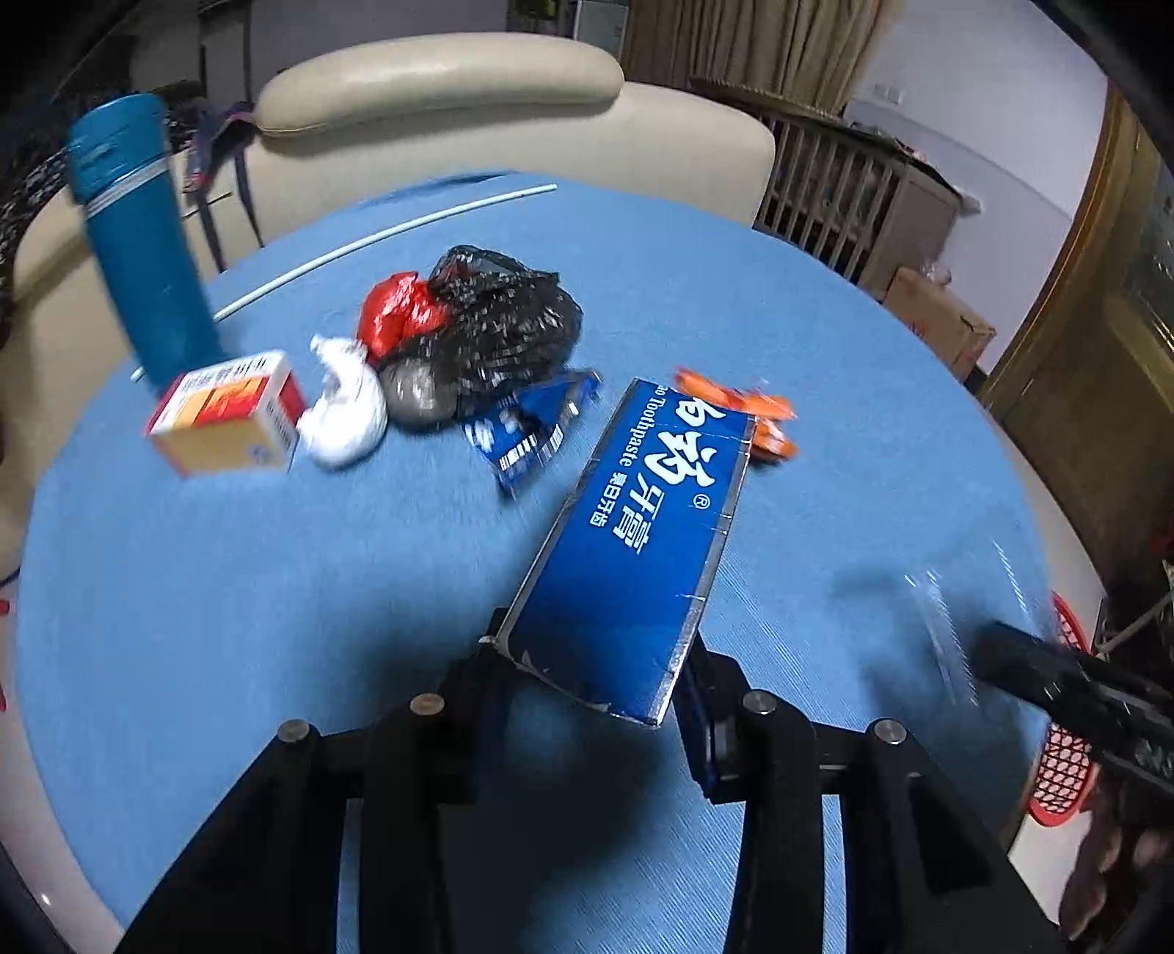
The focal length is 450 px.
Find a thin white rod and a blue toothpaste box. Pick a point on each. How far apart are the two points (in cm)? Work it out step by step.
Thin white rod: pixel (367, 239), depth ~ 37.0 cm
Blue toothpaste box: pixel (646, 529), depth ~ 10.4 cm
Gap across the image ~ 36.5 cm
Depth gap = 37.0 - 10.4 = 26.6 cm
Total distance = sqrt(gap across the image**2 + depth gap**2) = sqrt(36.5**2 + 26.6**2) = 45.2 cm
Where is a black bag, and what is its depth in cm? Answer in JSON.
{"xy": [507, 323], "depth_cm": 20.3}
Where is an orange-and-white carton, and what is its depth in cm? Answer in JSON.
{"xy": [228, 412], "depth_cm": 16.1}
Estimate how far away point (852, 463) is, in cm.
24.2
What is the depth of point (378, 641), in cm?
15.6
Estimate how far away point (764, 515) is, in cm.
21.1
